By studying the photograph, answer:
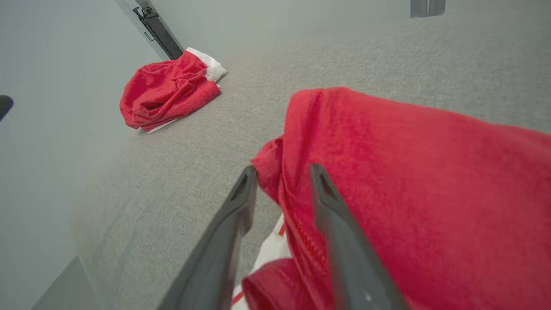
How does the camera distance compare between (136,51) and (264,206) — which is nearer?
(264,206)

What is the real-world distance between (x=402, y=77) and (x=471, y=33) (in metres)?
0.09

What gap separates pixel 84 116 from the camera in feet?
2.19

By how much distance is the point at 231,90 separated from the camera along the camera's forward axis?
12.86 inches

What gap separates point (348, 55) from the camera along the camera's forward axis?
0.836ft

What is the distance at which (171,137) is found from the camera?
1.036 feet

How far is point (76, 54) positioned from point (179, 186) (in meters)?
0.72

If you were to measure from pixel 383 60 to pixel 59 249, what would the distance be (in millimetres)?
1046

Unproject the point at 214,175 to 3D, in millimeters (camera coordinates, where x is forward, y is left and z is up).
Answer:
(217, 63, -22)

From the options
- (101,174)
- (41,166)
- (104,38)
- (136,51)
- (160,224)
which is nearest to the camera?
(160,224)

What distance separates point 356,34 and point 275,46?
159mm

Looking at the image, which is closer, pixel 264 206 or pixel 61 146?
pixel 264 206

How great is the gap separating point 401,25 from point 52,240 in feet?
3.51

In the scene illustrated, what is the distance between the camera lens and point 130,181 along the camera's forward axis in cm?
29.7

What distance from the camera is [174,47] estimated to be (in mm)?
1017

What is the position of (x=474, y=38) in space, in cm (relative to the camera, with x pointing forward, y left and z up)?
(18.9, -18.3, 10.7)

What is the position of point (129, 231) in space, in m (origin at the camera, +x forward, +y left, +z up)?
(0.235, 0.164, -0.088)

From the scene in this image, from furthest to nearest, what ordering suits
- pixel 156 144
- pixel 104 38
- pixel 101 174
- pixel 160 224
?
pixel 104 38
pixel 101 174
pixel 156 144
pixel 160 224

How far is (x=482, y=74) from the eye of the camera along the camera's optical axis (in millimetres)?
158

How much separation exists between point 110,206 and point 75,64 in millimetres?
619

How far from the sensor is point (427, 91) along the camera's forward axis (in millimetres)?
169

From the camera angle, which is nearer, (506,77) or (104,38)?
(506,77)

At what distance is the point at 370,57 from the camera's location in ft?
0.76
